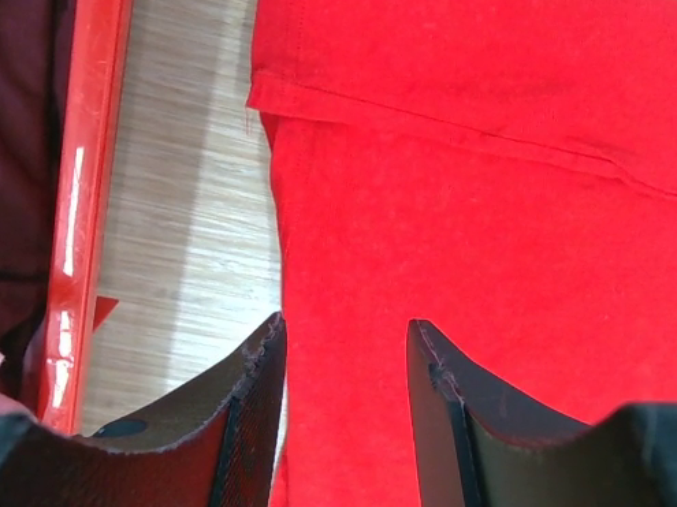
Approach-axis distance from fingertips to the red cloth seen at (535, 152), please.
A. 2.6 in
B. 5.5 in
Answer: B
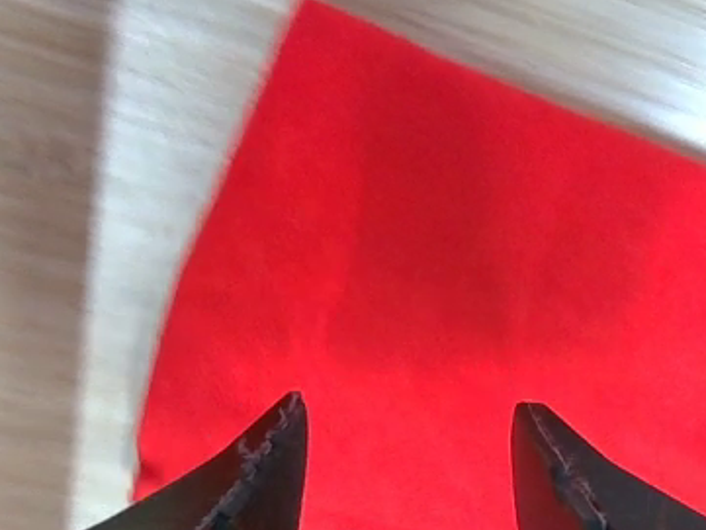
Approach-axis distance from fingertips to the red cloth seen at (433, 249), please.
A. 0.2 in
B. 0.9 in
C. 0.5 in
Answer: B
